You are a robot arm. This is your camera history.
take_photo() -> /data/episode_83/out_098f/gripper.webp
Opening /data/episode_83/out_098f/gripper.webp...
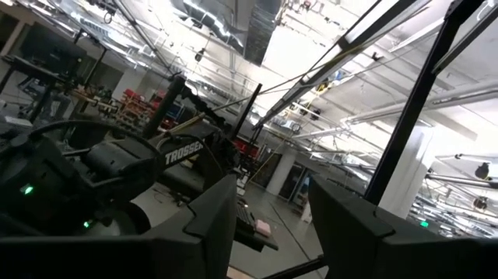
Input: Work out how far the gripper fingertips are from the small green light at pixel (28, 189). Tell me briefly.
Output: Looks like 22.6 cm.
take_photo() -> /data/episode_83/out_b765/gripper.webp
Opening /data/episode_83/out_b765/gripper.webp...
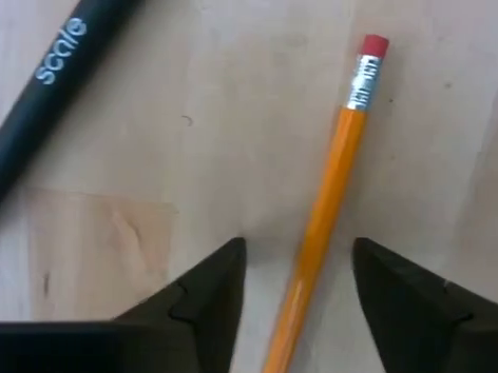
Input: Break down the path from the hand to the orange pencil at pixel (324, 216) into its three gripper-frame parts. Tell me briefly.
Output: Roughly 0.6 cm right, 1.6 cm up and 0.7 cm back.
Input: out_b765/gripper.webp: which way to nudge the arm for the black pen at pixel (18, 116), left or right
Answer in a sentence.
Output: That's left.
